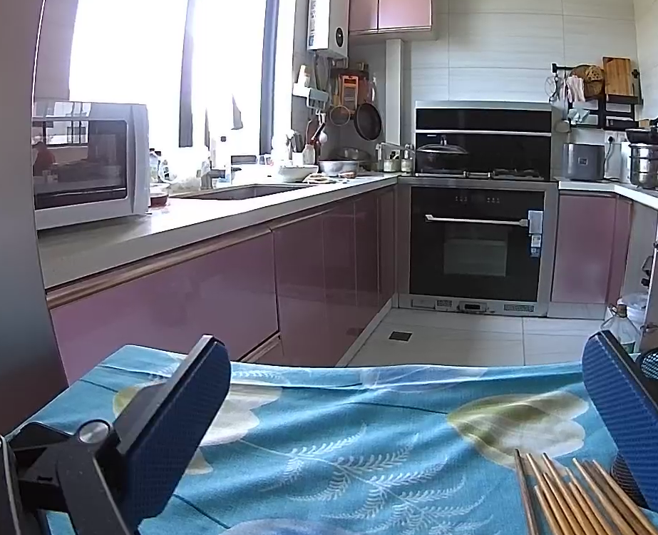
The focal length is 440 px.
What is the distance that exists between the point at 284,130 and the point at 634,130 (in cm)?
190.6

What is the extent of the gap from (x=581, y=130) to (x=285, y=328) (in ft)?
7.594

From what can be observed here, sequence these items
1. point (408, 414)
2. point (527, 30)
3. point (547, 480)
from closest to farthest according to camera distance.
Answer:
point (547, 480)
point (408, 414)
point (527, 30)

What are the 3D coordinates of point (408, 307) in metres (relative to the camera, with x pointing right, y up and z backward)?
(0.480, -0.248, -2.638)

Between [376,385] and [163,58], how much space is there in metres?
1.686

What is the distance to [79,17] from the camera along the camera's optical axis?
1.119 metres

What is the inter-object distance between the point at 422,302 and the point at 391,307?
190 millimetres

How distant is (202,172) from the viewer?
1628 millimetres

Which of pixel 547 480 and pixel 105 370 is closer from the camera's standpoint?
pixel 547 480

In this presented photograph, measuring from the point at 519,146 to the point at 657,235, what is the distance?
49.96 inches

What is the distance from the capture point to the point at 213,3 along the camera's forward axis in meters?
1.813

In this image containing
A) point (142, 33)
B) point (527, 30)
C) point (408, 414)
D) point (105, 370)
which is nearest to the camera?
point (408, 414)

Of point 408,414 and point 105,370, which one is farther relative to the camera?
point 105,370

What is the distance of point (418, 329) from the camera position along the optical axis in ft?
7.619

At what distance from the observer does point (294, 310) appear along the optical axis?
141.0 cm

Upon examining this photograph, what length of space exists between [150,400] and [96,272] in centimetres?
68.6

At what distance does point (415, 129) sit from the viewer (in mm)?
2770

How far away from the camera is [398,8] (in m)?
2.459

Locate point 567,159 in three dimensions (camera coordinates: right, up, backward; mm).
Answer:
(1365, 609, -2212)

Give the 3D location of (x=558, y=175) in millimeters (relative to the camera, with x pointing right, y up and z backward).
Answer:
(1389, 547, -2370)

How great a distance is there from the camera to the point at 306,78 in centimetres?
236.0

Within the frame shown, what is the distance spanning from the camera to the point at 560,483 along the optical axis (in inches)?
10.50
